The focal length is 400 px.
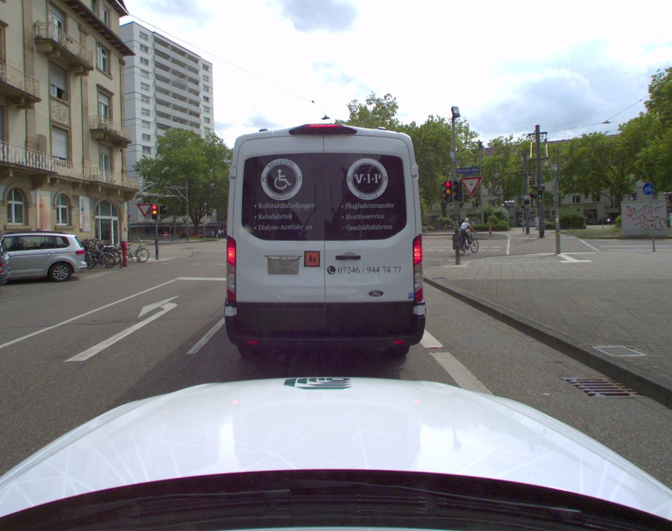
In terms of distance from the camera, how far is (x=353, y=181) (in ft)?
12.8

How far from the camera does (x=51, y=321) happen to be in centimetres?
724

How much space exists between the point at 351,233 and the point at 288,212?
2.14ft

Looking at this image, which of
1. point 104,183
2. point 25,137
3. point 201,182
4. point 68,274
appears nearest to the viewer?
point 68,274

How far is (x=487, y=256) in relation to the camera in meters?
18.7

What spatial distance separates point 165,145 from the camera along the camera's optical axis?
74705 millimetres

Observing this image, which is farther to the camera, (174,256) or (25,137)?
(174,256)

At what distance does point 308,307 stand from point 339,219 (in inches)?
35.8

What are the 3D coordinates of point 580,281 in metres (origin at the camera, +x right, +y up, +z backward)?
(5.27, -0.30, -9.24)

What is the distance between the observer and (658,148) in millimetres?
48526

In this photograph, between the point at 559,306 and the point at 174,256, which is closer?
the point at 559,306

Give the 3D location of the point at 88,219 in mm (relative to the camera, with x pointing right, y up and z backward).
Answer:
(-15951, 2934, -24701)

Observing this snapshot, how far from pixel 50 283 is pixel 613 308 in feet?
48.8

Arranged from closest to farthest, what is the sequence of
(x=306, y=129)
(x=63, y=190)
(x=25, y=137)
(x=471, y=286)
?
(x=306, y=129), (x=471, y=286), (x=25, y=137), (x=63, y=190)

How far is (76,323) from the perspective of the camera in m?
6.89

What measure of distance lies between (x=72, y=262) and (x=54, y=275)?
2.14 feet

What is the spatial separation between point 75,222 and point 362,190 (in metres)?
25.3

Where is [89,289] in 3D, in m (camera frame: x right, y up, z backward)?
(-7.23, -0.69, -11.42)

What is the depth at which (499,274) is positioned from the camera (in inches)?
429

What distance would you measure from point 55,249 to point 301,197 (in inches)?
498

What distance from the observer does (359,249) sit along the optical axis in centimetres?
389

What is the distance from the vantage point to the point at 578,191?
7970 cm
